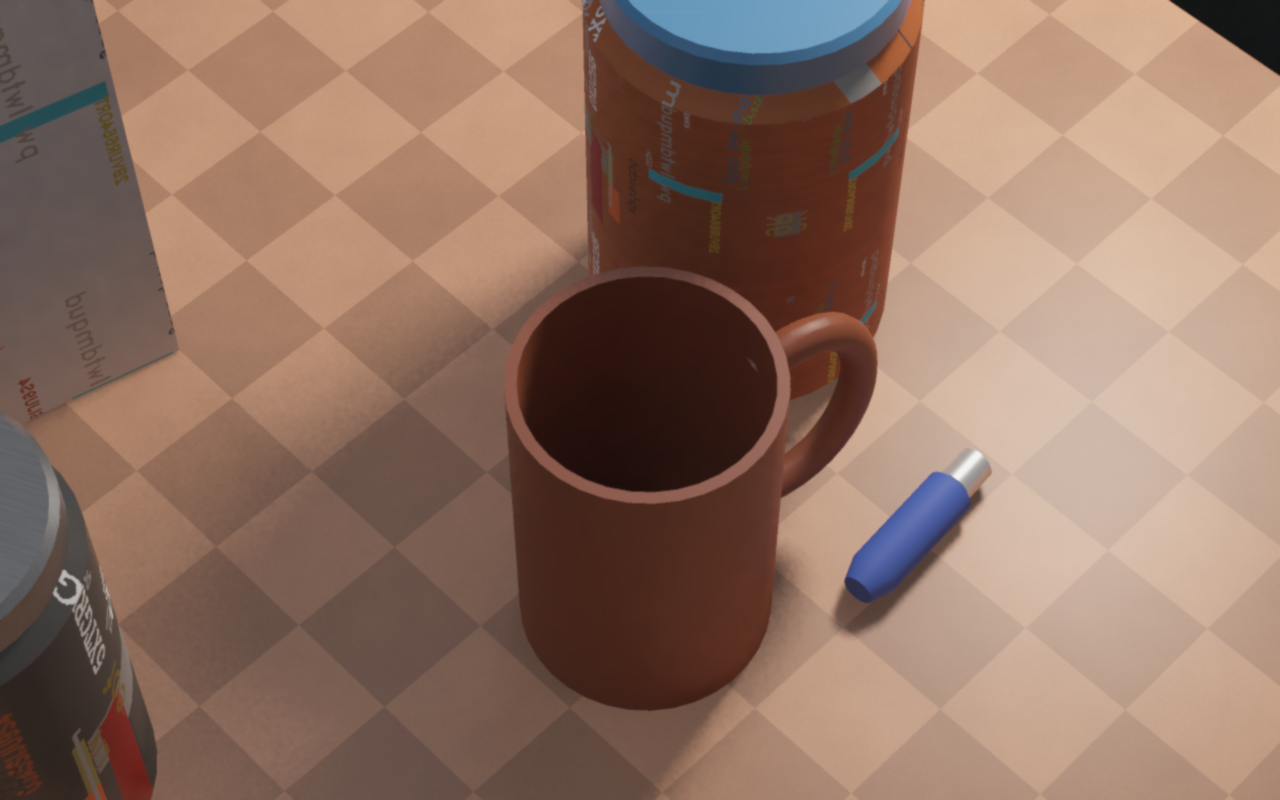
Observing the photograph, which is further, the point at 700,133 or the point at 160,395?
the point at 160,395

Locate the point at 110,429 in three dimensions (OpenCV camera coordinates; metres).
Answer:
(-0.150, 0.008, 0.757)

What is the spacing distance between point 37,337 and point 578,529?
18.4cm

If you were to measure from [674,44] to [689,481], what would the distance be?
0.141m

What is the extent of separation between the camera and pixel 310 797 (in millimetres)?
694

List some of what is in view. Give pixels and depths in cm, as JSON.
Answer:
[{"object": "plug", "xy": [916, 527], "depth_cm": 72.3}]

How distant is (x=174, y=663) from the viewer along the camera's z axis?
71.6 cm

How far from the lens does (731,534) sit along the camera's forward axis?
64.6 cm

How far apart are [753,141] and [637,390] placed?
8.0 cm

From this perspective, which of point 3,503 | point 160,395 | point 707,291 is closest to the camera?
point 3,503

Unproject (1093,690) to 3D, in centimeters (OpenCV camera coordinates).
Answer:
(12.1, 7.7, 71.2)

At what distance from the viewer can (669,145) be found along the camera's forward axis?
2.187 ft

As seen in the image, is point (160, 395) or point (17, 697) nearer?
point (17, 697)

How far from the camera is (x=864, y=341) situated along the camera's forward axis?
2.228 ft

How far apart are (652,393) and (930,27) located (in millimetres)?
203

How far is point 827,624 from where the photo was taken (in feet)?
2.371

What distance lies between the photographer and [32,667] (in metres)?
0.590

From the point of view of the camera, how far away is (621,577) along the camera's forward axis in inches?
25.61
